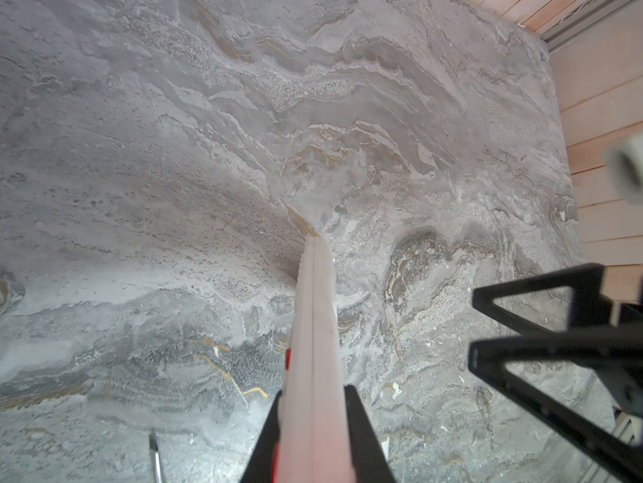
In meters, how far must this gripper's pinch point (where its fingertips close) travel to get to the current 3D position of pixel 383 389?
0.193

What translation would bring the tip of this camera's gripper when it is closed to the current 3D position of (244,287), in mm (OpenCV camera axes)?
(-55, -20, 111)

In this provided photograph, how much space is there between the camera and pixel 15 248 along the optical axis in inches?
5.69

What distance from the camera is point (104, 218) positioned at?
16.6 cm

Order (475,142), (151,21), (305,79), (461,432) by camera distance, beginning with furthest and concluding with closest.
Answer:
(475,142)
(461,432)
(305,79)
(151,21)

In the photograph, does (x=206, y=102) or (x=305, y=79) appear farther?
(x=305, y=79)

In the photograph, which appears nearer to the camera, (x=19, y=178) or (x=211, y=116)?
(x=19, y=178)

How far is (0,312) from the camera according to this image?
138 millimetres

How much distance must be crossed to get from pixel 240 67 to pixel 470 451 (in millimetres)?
439

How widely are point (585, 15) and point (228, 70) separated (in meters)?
0.697

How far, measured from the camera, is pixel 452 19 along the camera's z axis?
1.283 feet

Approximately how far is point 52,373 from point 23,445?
35mm

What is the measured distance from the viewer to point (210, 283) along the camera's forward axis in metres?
0.192

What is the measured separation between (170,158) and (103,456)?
0.178m

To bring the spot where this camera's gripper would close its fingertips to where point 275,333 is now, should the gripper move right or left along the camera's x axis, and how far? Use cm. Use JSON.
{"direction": "left", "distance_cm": 3.3}

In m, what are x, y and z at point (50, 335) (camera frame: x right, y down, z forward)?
(-0.154, 0.050, 0.147)

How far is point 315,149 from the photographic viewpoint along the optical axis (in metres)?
0.251

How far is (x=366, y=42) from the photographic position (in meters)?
0.301

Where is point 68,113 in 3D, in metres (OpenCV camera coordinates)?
(-0.156, -0.074, 0.164)

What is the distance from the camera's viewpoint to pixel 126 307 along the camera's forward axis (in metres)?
0.166

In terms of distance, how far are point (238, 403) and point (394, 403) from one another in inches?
6.07

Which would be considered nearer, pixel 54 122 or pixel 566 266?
pixel 54 122

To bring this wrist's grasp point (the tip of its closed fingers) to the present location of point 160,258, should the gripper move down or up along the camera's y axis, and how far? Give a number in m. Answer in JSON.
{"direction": "up", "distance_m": 0.043}

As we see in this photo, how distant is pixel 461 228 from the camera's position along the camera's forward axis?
1.137ft

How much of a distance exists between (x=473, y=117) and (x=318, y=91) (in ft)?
0.832

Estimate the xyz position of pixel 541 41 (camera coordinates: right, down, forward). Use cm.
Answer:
(41.9, -35.6, 54.0)

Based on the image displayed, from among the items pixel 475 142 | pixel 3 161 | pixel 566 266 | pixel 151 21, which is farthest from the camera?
pixel 566 266
